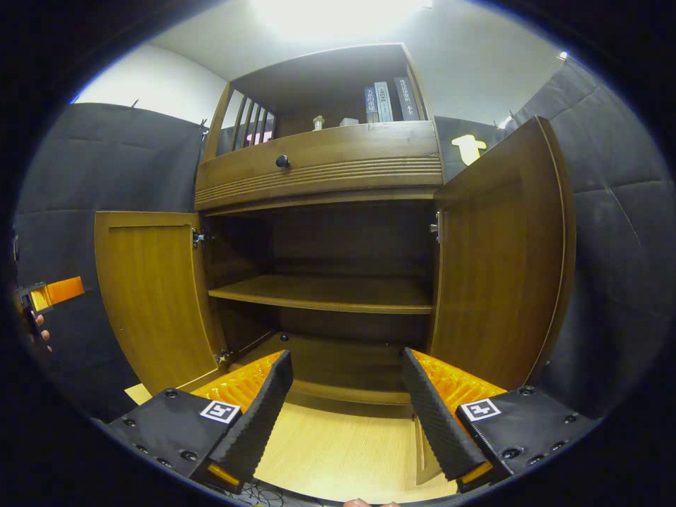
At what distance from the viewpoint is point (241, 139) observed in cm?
59.0

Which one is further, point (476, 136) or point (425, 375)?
point (476, 136)

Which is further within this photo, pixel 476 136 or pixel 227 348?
pixel 476 136

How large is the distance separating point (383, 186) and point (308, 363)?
1.854ft

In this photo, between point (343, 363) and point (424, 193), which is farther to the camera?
point (343, 363)

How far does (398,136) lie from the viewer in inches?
13.34

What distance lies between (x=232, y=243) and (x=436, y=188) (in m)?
0.54

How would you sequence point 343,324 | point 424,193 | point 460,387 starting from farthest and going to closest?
point 343,324 → point 424,193 → point 460,387

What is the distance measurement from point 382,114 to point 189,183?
42.68 inches

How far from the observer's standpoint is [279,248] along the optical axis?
756 mm

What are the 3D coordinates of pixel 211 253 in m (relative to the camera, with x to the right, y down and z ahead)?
(-0.331, -0.001, 0.526)

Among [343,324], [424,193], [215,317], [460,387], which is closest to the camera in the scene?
[460,387]

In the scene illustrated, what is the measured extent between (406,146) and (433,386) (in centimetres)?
38.7

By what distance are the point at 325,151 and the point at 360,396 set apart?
1.966ft

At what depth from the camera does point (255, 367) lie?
4.25 inches

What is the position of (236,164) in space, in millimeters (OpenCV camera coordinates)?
(-228, -226, 433)

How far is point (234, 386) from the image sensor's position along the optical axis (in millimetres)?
84

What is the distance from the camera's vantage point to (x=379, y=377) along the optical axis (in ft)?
1.68

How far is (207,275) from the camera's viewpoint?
0.51 meters

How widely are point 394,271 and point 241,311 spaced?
49.5 cm

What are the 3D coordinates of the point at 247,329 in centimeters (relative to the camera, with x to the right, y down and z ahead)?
(-29.6, 27.9, 65.4)

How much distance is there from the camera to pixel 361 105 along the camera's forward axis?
0.63 m

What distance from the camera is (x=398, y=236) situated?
653 millimetres
